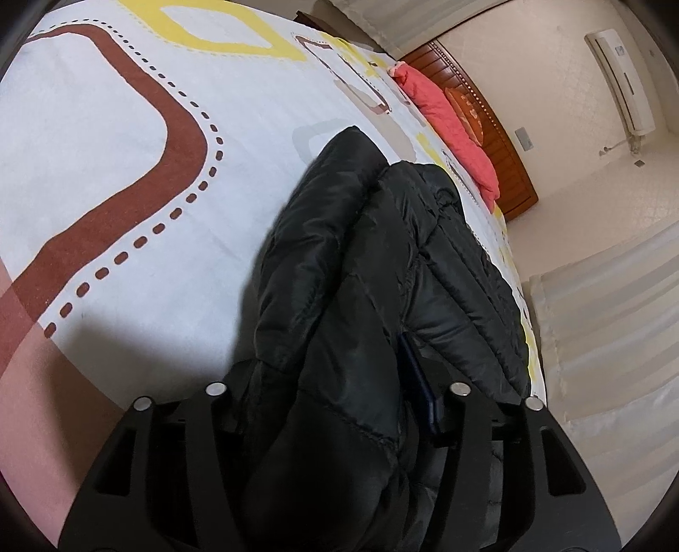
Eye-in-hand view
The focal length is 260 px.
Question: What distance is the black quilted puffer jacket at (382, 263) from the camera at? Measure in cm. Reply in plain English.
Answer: Its depth is about 12.0cm.

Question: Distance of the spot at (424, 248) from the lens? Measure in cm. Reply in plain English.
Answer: The spot at (424, 248) sits about 17.3cm away.

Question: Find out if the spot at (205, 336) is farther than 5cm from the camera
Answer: yes

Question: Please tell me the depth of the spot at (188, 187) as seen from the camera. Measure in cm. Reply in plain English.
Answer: Looks like 11.0cm.

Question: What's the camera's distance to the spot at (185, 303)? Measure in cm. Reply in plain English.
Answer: Somewhere near 9.4cm.

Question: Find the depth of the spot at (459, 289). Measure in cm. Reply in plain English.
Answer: Estimated at 17.7cm.

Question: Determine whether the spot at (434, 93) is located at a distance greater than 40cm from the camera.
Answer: yes

